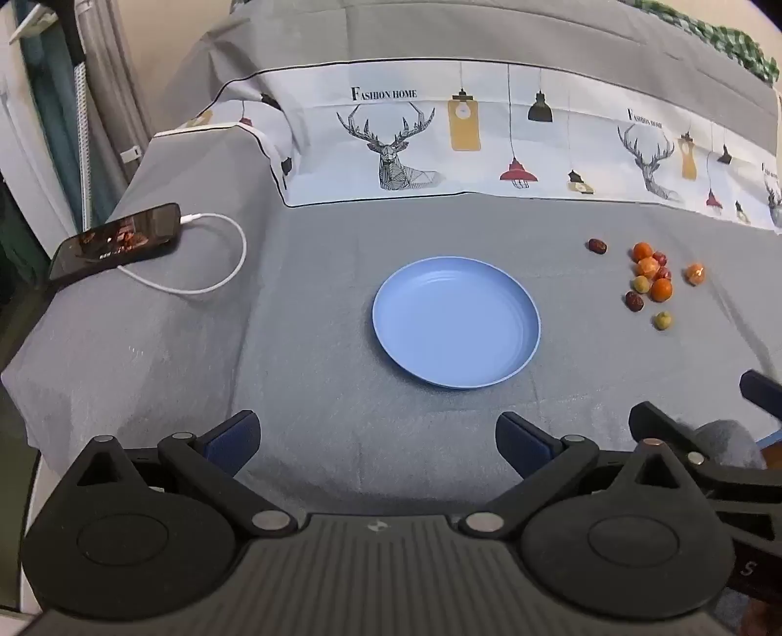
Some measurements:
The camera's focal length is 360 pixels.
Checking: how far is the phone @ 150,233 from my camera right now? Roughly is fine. 12 inches
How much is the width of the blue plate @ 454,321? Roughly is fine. 8 inches
